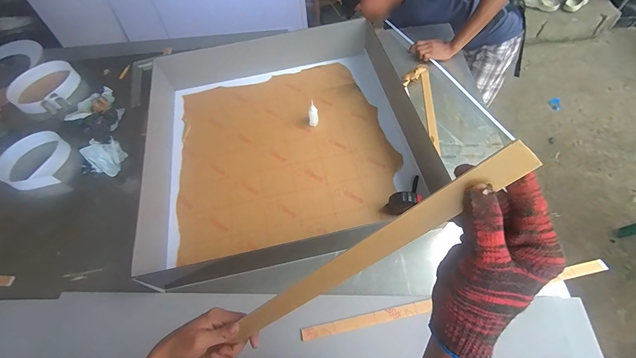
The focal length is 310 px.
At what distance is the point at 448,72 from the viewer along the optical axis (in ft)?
3.751

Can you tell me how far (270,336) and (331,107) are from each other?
72.9cm

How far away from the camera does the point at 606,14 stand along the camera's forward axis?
6.271 ft

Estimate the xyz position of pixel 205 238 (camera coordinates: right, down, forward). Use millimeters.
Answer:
(-311, 164, 860)

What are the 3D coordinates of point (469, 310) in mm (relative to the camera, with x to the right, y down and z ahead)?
(113, 98, 234)

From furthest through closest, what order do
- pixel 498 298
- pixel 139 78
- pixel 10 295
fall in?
pixel 139 78, pixel 10 295, pixel 498 298

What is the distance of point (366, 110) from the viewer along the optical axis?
42.43 inches

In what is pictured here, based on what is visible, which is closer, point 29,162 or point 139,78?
point 29,162

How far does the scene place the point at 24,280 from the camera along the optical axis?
2.739 feet

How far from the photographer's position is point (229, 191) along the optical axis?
937 millimetres

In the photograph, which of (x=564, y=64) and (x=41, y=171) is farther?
(x=564, y=64)

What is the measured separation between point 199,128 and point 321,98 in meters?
0.436

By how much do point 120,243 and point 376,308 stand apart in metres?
0.707

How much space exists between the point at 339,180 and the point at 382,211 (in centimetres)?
15.8

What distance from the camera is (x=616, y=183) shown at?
1588mm

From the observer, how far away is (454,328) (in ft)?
0.813

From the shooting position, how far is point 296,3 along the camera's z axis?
6.769 ft

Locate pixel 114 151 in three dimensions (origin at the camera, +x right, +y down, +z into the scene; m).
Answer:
(-0.618, -0.082, 0.950)

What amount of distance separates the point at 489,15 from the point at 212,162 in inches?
40.79

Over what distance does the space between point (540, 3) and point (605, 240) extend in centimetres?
149.3

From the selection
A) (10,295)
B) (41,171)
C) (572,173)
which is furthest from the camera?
(572,173)

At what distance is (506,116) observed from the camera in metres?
1.640
